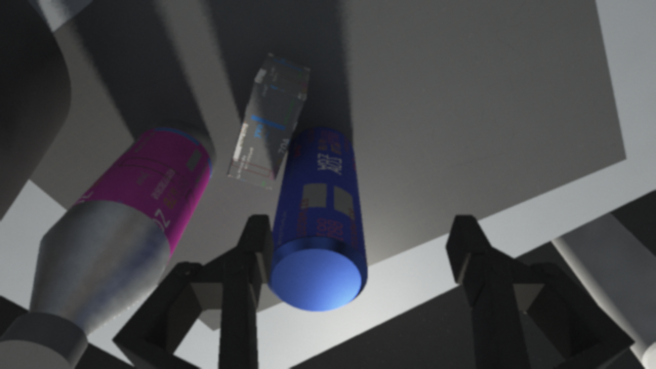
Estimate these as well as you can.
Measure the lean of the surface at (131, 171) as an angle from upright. 0 deg
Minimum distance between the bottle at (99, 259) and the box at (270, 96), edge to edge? 1.1 inches
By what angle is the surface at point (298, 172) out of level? 90 deg
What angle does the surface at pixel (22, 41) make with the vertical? 13 deg
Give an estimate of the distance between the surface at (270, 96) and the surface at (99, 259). 4.7 inches
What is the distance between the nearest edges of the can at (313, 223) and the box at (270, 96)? 0.2 inches
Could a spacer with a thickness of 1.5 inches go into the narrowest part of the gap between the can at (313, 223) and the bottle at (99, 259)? yes
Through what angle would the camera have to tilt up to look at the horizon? 57 deg
